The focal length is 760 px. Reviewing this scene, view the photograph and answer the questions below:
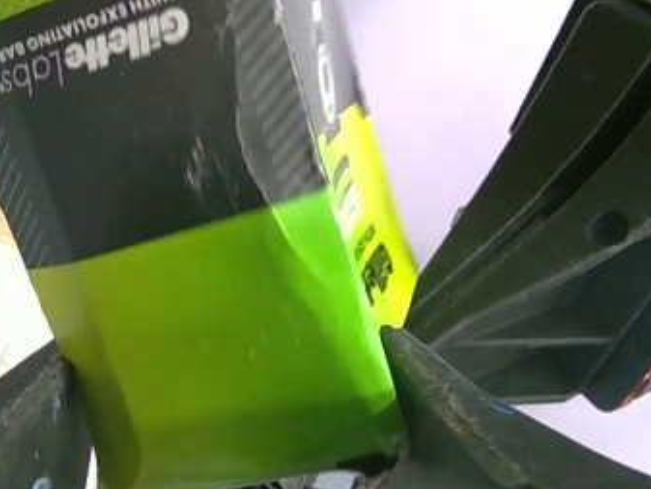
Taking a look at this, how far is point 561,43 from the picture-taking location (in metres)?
0.20

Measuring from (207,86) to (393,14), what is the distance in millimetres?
596

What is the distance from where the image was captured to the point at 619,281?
20.5 cm

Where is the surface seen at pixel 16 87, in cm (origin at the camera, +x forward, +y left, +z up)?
(11.0, 4.6, 2.4)

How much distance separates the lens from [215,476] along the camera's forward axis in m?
0.12

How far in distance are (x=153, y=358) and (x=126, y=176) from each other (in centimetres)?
2.9

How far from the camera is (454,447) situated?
0.306 ft

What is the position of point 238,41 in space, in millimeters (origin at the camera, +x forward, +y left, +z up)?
(107, 12, 29)

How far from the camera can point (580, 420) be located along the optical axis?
29.15 inches

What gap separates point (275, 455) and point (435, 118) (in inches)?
23.80

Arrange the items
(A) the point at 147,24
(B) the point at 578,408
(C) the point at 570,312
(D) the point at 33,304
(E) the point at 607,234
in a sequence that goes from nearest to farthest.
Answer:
(A) the point at 147,24
(E) the point at 607,234
(C) the point at 570,312
(D) the point at 33,304
(B) the point at 578,408

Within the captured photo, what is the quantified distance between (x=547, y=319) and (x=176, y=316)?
122 mm

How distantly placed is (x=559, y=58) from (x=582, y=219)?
0.136 feet

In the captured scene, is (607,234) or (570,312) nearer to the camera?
(607,234)

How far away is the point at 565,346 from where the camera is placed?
0.22 metres

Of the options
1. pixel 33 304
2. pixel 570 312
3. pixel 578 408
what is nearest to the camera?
pixel 570 312

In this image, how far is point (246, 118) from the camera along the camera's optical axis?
110 mm

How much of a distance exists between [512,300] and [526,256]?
1.1 cm

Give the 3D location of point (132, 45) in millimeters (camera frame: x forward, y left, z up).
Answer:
(107, 28, 29)

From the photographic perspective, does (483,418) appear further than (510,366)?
No

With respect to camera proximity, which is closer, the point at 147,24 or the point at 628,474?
the point at 628,474

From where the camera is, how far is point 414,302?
0.19 meters

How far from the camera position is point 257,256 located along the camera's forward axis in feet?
0.37
